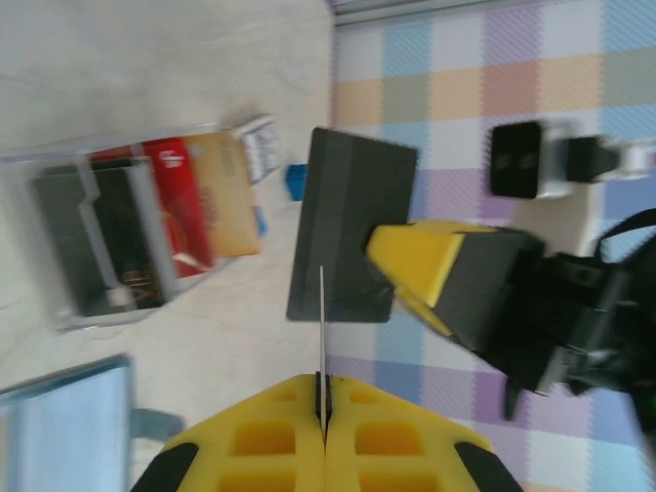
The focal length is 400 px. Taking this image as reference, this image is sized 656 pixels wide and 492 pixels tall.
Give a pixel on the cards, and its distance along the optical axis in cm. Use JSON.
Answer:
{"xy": [196, 205], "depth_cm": 26.0}

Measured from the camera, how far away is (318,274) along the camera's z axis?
0.180m

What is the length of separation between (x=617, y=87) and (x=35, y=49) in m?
0.763

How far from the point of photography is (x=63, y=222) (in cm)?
22.2

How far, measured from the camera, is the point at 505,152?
22.0 centimetres

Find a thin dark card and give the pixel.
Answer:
(321,318)

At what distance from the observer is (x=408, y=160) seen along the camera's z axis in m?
0.188

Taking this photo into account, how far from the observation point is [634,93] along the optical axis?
62.4cm

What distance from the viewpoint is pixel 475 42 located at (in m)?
0.701

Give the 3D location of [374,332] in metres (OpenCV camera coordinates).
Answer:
(0.098, 0.160, 0.755)

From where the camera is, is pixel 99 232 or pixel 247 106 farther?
pixel 247 106

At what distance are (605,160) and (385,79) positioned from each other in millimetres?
621

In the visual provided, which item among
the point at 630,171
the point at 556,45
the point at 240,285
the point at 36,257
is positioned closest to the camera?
the point at 630,171

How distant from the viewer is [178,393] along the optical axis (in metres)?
0.346

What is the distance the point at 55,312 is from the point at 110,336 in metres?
0.046

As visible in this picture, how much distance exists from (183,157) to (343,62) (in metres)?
0.623

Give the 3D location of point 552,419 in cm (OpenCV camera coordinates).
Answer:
(38.0, 28.4, 65.5)

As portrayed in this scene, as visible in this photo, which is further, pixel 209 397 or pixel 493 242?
pixel 209 397

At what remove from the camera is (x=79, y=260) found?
0.227 meters
